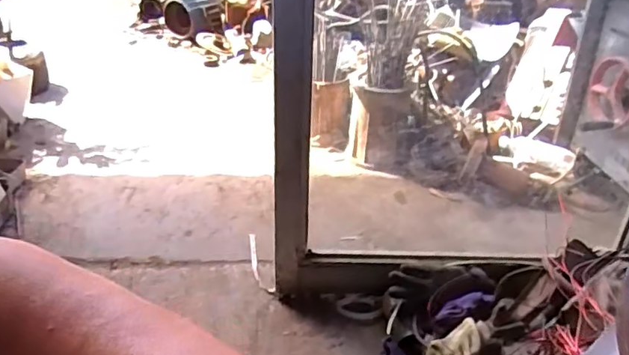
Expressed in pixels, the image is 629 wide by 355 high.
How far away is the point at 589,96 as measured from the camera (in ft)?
4.405

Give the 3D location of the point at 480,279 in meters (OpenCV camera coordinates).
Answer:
(0.335, 0.205, 1.087)

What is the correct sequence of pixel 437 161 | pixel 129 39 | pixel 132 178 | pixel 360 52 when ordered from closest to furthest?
pixel 437 161 → pixel 132 178 → pixel 360 52 → pixel 129 39

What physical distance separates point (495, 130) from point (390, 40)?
45.7cm

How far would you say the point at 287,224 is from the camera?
1.112m

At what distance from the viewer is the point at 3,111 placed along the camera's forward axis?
5.462 ft

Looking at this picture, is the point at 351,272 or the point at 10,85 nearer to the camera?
the point at 351,272

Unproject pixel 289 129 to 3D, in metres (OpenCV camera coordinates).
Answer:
(-0.049, -0.095, 1.084)

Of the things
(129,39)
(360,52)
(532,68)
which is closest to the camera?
(532,68)

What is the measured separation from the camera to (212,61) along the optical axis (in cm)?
230.2

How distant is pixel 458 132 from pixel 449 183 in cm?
19.3

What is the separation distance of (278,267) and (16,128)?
1061 millimetres

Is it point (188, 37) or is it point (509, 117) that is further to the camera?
point (188, 37)

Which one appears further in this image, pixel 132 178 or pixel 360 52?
pixel 360 52

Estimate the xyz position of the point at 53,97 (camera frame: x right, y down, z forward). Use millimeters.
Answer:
(-901, -278, 1931)

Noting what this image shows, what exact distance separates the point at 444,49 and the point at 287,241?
888 millimetres

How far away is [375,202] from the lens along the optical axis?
4.841ft

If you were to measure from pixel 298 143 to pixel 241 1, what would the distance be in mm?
1698

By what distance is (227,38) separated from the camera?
2345mm

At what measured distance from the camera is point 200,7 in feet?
7.876

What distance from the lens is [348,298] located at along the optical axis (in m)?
1.162

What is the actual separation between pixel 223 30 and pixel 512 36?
1234 millimetres

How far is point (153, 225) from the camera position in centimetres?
142.2
